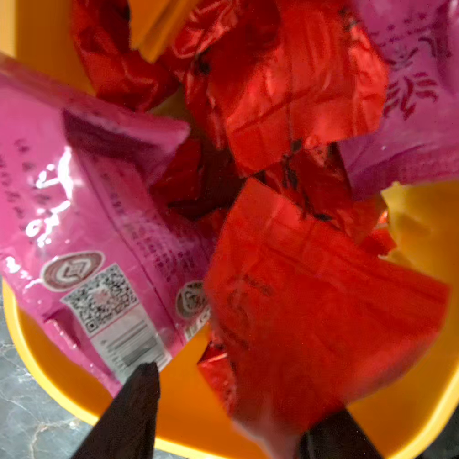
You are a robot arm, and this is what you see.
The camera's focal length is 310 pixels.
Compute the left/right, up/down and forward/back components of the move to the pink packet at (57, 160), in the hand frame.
Left: 3.6 centimeters, up: 6.7 centimeters, forward: 0.1 centimeters
